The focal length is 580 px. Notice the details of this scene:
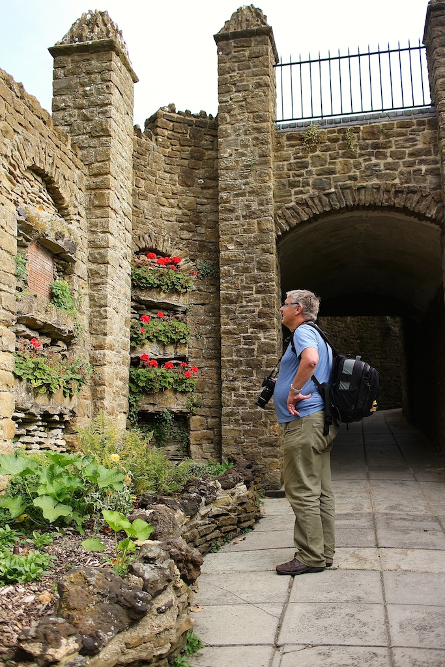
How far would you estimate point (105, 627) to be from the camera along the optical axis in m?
2.48

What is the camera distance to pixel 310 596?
3.42 metres

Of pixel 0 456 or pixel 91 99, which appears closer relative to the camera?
pixel 0 456

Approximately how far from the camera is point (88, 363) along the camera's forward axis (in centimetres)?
644

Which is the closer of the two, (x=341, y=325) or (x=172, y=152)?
(x=172, y=152)

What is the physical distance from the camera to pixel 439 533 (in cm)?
485

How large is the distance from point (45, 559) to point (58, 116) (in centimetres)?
558

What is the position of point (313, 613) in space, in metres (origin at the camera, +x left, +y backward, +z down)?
(-0.50, -3.16, 1.53)

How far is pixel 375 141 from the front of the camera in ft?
25.3

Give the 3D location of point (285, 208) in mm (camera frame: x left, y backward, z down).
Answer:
(-837, -7684, -1653)

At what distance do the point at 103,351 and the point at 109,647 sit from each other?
4324 millimetres

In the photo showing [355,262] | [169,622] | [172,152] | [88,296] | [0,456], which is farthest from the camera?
[355,262]

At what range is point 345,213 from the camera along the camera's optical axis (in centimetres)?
774

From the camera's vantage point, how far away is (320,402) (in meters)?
3.88

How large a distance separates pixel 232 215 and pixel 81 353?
283 centimetres

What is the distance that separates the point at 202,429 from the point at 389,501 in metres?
2.57

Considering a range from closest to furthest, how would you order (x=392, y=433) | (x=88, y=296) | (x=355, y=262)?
(x=88, y=296), (x=355, y=262), (x=392, y=433)

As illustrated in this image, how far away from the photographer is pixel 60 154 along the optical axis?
616 centimetres

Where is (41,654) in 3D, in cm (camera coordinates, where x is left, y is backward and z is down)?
(70, -225, 124)

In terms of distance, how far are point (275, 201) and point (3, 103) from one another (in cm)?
379

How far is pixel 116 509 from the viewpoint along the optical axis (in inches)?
153

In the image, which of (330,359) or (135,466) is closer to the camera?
(330,359)

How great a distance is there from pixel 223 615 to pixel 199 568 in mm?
289
